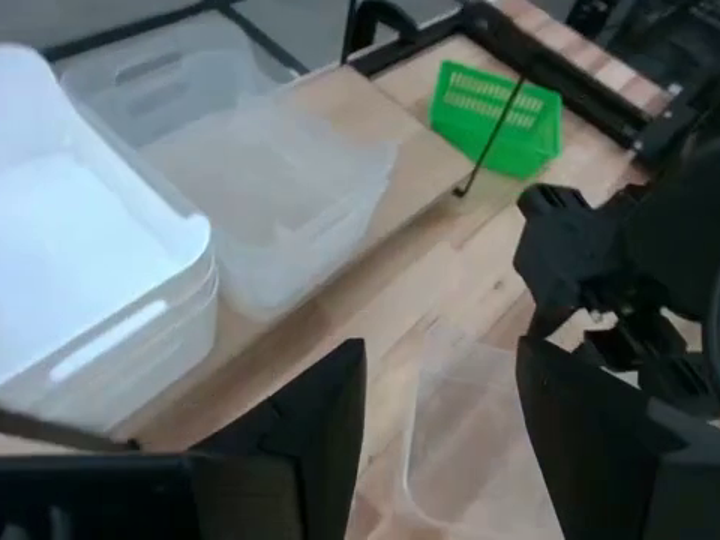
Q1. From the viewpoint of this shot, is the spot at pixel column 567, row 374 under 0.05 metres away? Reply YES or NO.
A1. NO.

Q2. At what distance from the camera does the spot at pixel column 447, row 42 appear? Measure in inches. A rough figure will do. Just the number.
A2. 28

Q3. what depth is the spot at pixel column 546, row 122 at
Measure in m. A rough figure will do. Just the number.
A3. 0.57

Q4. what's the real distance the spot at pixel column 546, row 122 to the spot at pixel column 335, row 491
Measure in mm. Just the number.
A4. 584

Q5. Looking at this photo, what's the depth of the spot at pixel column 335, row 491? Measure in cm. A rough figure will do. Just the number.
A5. 8

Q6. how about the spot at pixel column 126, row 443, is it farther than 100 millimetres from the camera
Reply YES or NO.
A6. YES.

